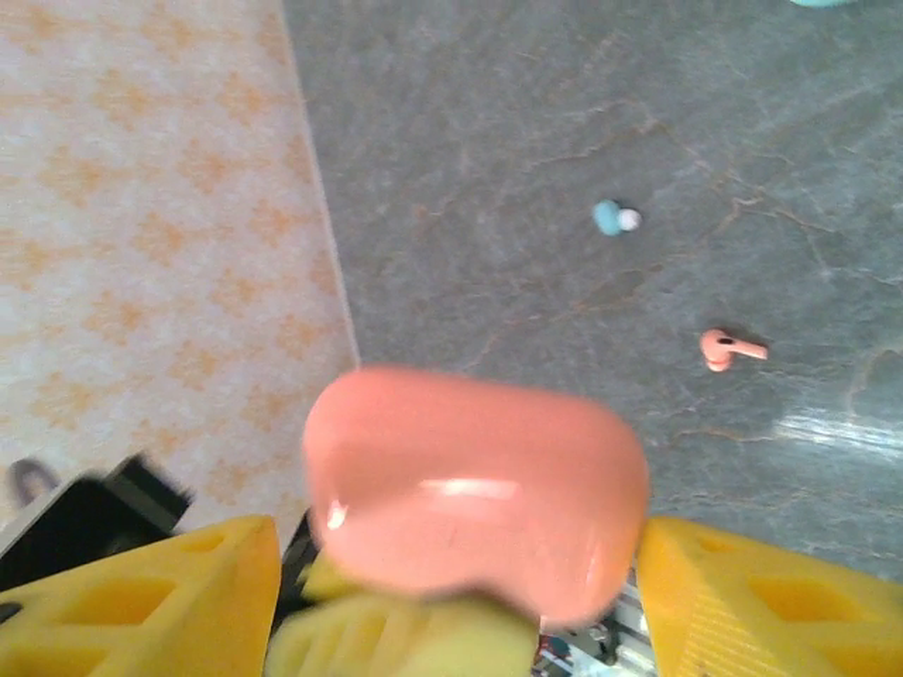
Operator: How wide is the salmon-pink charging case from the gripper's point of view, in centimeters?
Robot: 3.6
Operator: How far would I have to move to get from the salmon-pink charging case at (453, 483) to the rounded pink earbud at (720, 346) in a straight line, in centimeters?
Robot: 24.8
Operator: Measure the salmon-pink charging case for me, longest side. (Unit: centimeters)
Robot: 5.7
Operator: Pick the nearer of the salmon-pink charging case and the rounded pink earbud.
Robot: salmon-pink charging case
